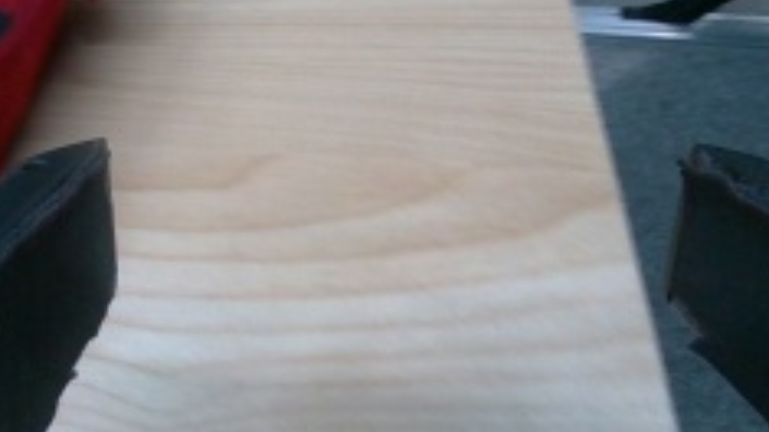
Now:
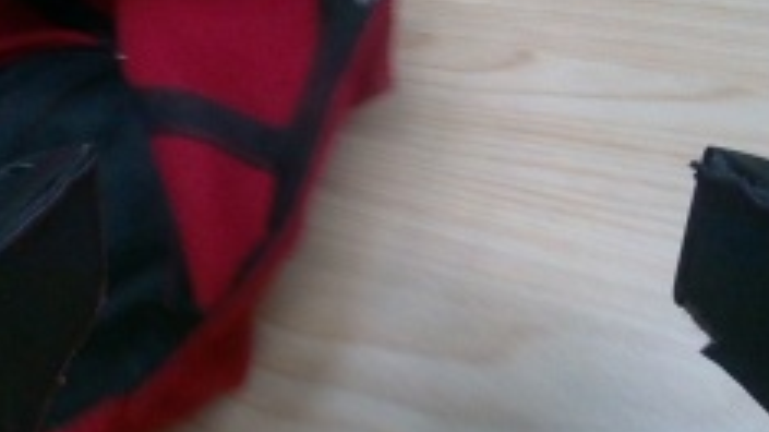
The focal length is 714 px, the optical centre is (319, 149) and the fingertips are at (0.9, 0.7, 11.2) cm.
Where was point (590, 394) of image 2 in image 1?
[320, 195]
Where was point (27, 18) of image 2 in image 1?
out of view
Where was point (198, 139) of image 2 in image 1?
out of view
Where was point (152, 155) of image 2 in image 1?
out of view
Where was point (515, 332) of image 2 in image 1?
[253, 161]
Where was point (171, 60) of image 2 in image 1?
out of view
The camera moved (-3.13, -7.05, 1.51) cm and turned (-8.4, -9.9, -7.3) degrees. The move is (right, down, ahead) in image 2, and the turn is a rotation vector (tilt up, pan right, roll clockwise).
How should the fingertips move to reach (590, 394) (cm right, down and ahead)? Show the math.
Same point in image 1: (320, 195)
Lens distortion: small
With the camera's turn undone = (320, 195) rotated by (8.4, 9.9, 7.3) degrees = (445, 98)
Disparity in y = 98 - 394 = -296 px
Pixels from centre = 98 - 149 = -51 px
Depth = (focal length * move down - pixels from centre * move ahead) / disparity = (714 * (-7.05) - (-51) * 1.51) / (-296) = (-5033.7 - (-77.01)) / (-296) = -4956.69 / (-296) = 16.7 cm
Right of the camera = (x - centre x) * depth / focal length = (590 - 319) * 16.7 / 714 = 6.3 cm
Down from the camera = (y - centre y) * depth / focal length = (394 - 149) * 16.7 / 714 = 5.7 cm
From the fingertips = (right, down, depth) - fingertips = (6.3, 5.7, 16.7) - (0.9, 0.7, 11.2) = (5.4, 5.0, 5.5) cm
Between the fingers? no
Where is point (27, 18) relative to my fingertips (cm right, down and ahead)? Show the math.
Same point in image 1: out of view, so can't triangulate
Depth by eye: about 24.5 cm
Right of the camera = (x - centre x) * depth / focal length = (27 - 319) * 24.5 / 714 = -10.0 cm
Down from the camera = (y - centre y) * depth / focal length = (18 - 149) * 24.5 / 714 = -4.5 cm
From the fingertips = (right, down, depth) - fingertips = (-10.0, -4.5, 24.5) - (0.9, 0.7, 11.2) = (-10.9, -5.2, 13.3) cm
Between the fingers? no
